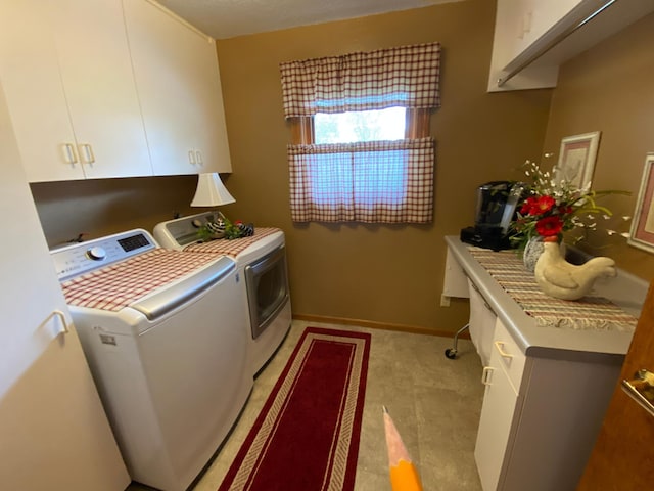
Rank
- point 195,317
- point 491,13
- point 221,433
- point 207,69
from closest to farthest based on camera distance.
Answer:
point 195,317
point 221,433
point 491,13
point 207,69

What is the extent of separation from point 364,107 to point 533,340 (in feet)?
5.70

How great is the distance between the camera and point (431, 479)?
4.27 feet

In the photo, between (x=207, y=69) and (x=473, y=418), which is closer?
(x=473, y=418)

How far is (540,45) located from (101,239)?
2352mm

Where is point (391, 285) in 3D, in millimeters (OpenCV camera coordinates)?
(552, 343, 2344)

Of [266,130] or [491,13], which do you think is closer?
[491,13]

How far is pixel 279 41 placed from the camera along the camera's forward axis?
6.72 feet

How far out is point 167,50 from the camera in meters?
1.70

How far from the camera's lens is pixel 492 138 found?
188 centimetres

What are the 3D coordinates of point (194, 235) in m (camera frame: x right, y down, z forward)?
(-0.96, -0.07, 2.01)

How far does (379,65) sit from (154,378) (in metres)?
2.17

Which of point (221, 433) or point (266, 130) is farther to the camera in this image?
point (266, 130)

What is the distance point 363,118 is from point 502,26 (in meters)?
0.94

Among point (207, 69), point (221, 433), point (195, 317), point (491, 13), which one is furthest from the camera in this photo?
point (207, 69)

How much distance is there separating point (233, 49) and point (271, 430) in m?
2.65

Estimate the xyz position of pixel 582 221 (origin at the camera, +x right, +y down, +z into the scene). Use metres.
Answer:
(1.27, -0.12, 1.37)

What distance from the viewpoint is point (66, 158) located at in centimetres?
121

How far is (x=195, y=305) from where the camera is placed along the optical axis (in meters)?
1.22

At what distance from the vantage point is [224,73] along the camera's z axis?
2.20 meters

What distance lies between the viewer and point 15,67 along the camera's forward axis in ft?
3.40

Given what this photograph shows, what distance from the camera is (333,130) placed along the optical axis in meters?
2.11

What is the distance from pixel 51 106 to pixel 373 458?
7.12ft
